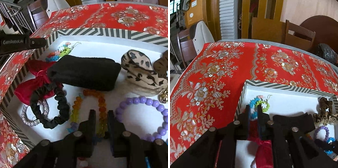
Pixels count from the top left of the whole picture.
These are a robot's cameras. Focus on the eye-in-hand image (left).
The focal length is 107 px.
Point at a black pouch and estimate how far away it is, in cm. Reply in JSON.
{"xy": [87, 72], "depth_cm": 14.5}
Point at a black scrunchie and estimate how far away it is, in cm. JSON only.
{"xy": [52, 106], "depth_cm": 15.7}
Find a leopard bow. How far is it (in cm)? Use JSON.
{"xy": [148, 74], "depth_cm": 12.0}
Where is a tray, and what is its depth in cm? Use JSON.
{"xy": [139, 36], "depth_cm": 16.3}
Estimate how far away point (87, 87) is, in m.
0.150
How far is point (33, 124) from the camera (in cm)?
13.9
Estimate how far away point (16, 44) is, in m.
0.083
